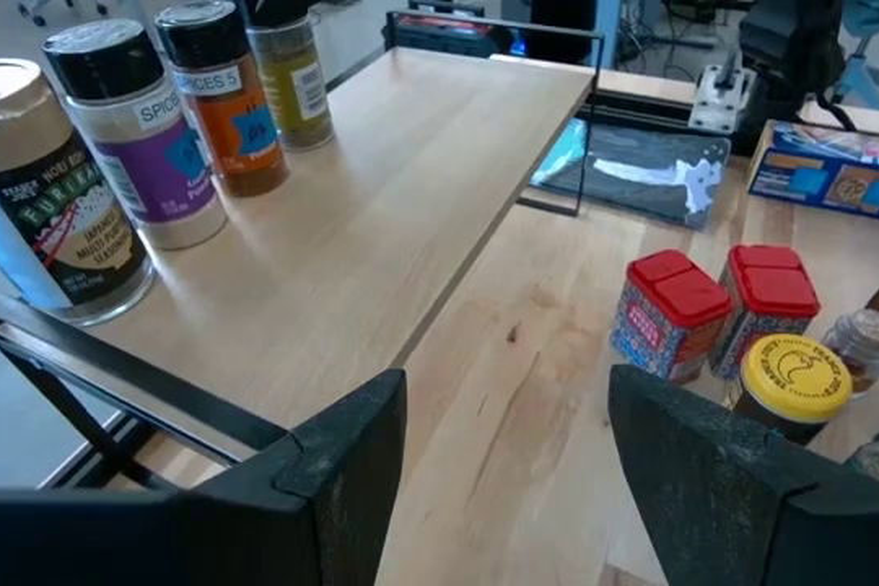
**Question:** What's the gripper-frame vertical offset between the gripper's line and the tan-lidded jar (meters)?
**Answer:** 0.027 meters up

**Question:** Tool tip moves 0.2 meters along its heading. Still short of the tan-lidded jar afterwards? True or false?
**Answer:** False

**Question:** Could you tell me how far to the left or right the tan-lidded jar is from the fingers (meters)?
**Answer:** 0.184 meters to the left

